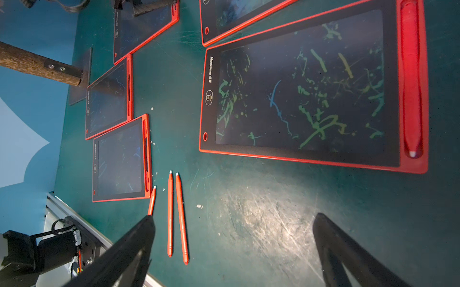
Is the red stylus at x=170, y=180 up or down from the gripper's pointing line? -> down
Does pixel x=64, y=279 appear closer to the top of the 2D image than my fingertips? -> no
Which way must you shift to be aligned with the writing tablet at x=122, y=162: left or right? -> left
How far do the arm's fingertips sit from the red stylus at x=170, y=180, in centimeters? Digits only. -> 19.2
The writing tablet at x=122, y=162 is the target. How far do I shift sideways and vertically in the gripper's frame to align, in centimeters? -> 23.0 to the left, then 11.2 down
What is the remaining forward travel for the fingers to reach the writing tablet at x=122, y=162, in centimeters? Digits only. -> 21.5
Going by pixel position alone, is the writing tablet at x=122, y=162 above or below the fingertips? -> above
